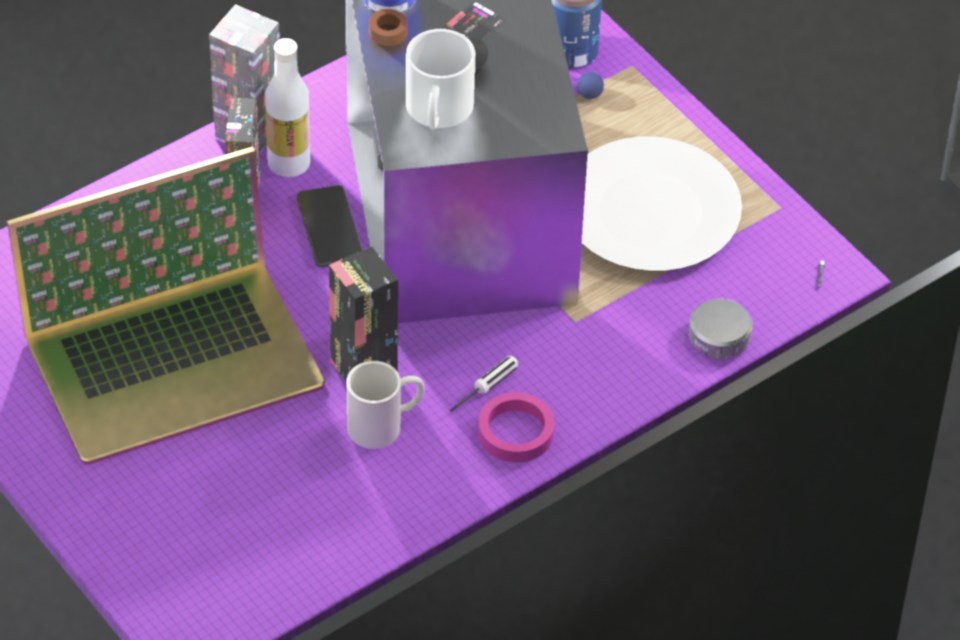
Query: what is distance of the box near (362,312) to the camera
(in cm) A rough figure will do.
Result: Roughly 452 centimetres.
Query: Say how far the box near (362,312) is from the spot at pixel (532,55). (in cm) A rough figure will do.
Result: Around 42 centimetres, point to point.
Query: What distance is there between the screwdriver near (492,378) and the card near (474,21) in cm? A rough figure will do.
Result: roughly 48 centimetres
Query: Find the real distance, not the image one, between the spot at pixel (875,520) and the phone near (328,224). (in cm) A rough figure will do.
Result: Just about 90 centimetres.
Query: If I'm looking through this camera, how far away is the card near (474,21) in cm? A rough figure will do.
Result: The depth is 466 centimetres.
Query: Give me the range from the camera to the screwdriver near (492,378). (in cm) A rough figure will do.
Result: The screwdriver near (492,378) sits about 464 centimetres away.
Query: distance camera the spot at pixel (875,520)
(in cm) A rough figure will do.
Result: 496 centimetres, roughly.
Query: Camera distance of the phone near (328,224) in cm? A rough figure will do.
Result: About 483 centimetres.
